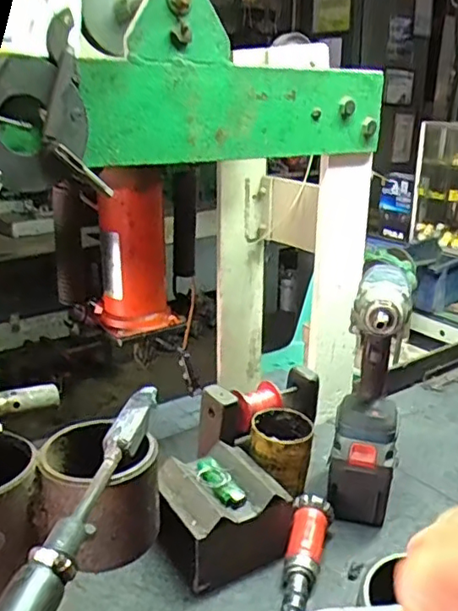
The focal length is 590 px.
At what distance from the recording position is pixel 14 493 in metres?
0.421

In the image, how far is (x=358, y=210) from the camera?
3.384 ft

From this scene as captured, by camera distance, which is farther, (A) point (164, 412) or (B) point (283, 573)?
(A) point (164, 412)

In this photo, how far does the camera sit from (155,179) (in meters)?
0.903

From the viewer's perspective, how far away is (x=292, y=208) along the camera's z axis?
1.216 m

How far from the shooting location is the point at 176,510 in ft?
2.058

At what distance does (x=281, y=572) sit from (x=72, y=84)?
57.3 cm

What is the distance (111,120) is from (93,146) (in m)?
0.039

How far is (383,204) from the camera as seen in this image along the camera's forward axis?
2.249 m

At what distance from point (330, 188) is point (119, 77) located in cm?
43.5

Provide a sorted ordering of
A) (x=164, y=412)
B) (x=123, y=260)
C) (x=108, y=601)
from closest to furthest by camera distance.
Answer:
(x=108, y=601) < (x=123, y=260) < (x=164, y=412)

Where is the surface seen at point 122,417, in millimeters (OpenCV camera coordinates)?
(-83, 86, 460)

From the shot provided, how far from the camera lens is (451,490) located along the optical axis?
794mm

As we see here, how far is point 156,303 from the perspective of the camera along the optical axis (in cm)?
96.2

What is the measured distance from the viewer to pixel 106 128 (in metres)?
0.703

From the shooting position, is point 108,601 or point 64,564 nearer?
point 64,564

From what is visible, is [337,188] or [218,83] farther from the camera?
[337,188]

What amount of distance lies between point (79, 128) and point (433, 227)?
5.501 feet

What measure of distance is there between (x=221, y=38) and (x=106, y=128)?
0.193 metres

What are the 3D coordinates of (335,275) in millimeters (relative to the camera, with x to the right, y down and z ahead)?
(197, -55, 1087)

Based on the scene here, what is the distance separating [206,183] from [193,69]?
1.536 ft

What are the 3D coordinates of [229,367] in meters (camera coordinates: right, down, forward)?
(0.001, 0.146, 1.401)

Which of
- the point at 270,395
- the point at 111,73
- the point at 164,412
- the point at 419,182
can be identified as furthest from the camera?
the point at 419,182
